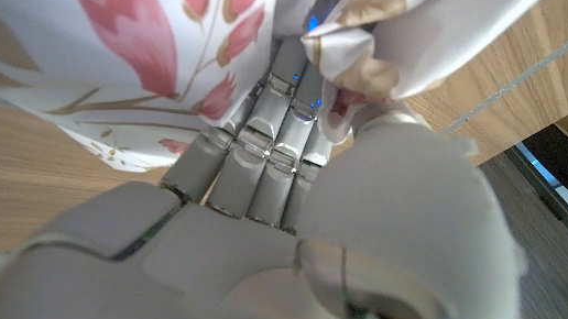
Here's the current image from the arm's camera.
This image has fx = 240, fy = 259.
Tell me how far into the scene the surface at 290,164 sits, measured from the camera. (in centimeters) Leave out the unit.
10.2
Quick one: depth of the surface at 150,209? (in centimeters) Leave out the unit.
6.5
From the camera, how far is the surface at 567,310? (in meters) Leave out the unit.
1.147
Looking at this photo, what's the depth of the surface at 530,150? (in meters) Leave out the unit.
1.329
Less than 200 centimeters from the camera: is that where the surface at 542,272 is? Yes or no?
yes
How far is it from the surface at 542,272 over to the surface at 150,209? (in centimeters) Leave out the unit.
181.5
